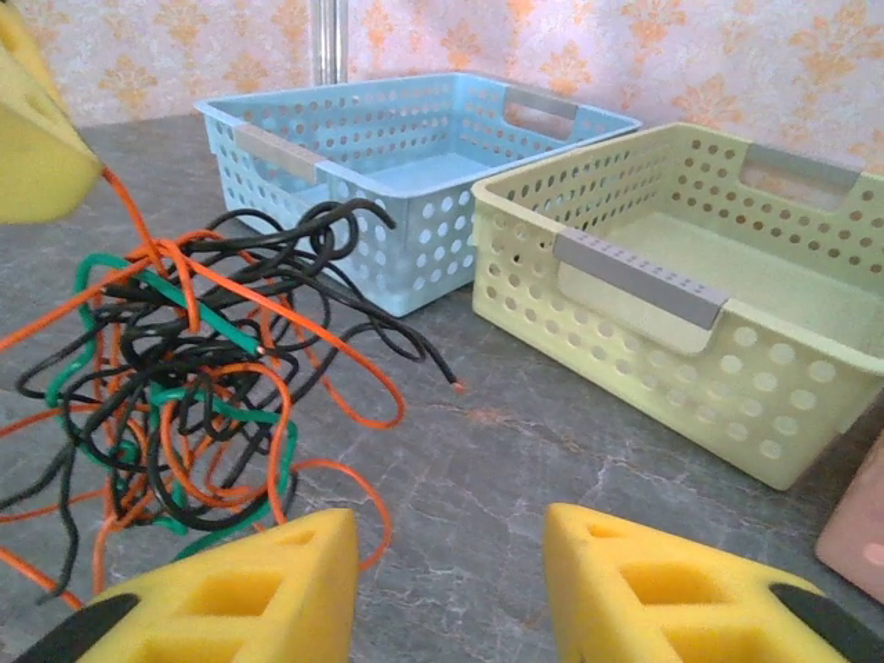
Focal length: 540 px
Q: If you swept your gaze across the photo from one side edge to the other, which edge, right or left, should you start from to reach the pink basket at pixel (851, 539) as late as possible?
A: left
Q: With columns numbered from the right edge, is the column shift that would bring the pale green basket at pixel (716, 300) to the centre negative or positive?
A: positive
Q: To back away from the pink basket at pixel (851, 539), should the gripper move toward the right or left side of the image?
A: left
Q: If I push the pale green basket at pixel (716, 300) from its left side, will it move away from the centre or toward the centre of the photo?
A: away from the centre
